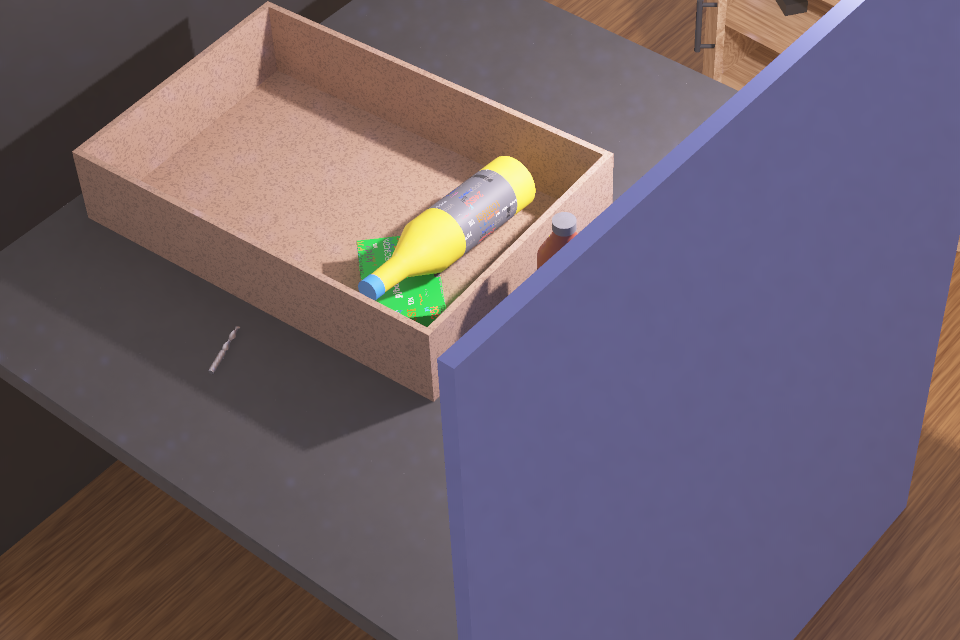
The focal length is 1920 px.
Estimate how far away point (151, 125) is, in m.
2.669
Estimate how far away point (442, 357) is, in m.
1.708
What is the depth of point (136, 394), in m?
2.421
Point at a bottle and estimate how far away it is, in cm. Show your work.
Pixel: (455, 224)
Endpoints: (427, 209), (462, 255)
Apparent size = √((462 − 427)² + (255 − 209)²) = 58 px
True size ≈ 7.4 cm
Distance from the camera = focal length × true size / apparent size = 1920 × 7.4 / 58 = 245.0 cm
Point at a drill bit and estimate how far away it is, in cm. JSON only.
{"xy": [223, 351], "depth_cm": 245.7}
